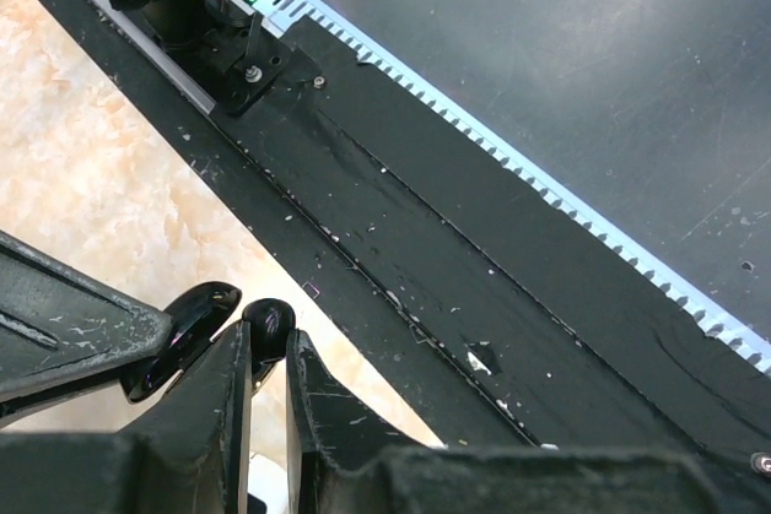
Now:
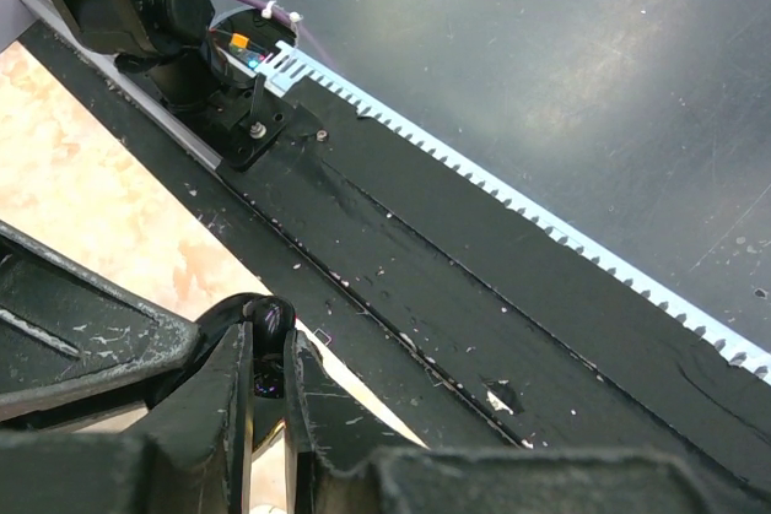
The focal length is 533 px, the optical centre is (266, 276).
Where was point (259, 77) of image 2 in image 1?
[256, 16]
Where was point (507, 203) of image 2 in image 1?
[504, 162]
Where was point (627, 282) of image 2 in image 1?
[616, 249]
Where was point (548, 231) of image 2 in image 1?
[542, 193]
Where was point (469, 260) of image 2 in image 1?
[461, 220]
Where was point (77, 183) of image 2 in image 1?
[68, 123]
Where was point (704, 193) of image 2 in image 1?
[705, 159]
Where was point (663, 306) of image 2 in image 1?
[649, 274]
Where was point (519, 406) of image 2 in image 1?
[498, 367]
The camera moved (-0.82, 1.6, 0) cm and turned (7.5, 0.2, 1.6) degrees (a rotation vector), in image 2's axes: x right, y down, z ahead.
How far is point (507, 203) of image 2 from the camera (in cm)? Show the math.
In image 1: (504, 162)
Lens distortion: small
Corrected for the turn = (504, 162) rotated by (-7.5, -0.2, -1.6) degrees = (495, 227)
Parallax in y = 227 - 203 = 24 px
Pixels from centre = 227 - 276 = -49 px
Depth = (focal length * move down - pixels from centre * move ahead) / parallax = (533 * 1.6 - (-49) * 0) / 24 = (852.8 - 0) / 24 = 852.8 / 24 = 35.5 cm
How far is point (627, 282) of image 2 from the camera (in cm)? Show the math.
In image 1: (616, 249)
Lens distortion: small
Corrected for the turn = (616, 249) rotated by (-7.5, -0.2, -1.6) degrees = (614, 309)
Parallax in y = 309 - 282 = 27 px
Pixels from centre = 309 - 276 = 33 px
Depth = (focal length * move down - pixels from centre * move ahead) / parallax = (533 * 1.6 - 33 * 0) / 27 = (852.8 - 0) / 27 = 852.8 / 27 = 31.6 cm
